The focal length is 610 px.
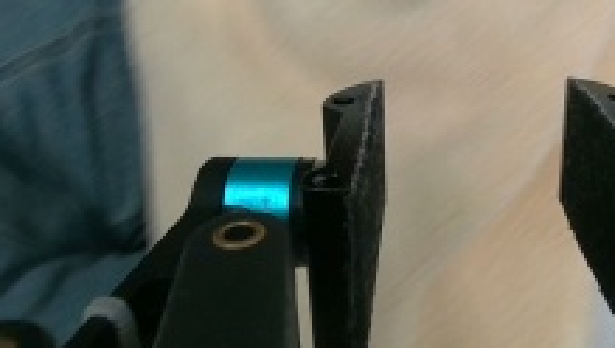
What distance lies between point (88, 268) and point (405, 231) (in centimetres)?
19.8

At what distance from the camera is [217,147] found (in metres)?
0.237

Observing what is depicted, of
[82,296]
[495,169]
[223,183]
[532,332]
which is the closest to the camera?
[223,183]

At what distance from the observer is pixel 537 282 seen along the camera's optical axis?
0.193 m

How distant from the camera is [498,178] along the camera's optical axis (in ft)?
0.692

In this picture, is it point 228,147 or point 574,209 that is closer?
point 574,209

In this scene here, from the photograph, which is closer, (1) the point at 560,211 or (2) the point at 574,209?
(2) the point at 574,209

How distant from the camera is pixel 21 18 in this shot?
1.315 feet

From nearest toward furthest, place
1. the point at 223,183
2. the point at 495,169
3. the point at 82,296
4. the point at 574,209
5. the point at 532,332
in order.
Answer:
the point at 223,183
the point at 574,209
the point at 532,332
the point at 495,169
the point at 82,296

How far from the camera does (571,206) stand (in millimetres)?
110

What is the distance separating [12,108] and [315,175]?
1.139 ft

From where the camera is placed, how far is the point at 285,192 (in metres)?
0.080

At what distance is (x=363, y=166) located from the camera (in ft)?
0.274

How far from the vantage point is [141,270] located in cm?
7.5

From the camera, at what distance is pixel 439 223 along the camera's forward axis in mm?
205

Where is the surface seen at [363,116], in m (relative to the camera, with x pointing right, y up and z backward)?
(0.009, 0.009, -0.093)

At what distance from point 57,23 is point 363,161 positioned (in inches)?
14.23

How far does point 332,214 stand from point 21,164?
33.5 centimetres

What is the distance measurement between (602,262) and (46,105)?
0.358m

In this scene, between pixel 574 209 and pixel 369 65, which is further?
pixel 369 65

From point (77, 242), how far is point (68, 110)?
0.079m

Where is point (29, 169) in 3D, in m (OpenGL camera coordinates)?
(-0.152, 0.004, -0.373)

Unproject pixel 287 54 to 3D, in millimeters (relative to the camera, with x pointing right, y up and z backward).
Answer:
(-7, 49, -251)
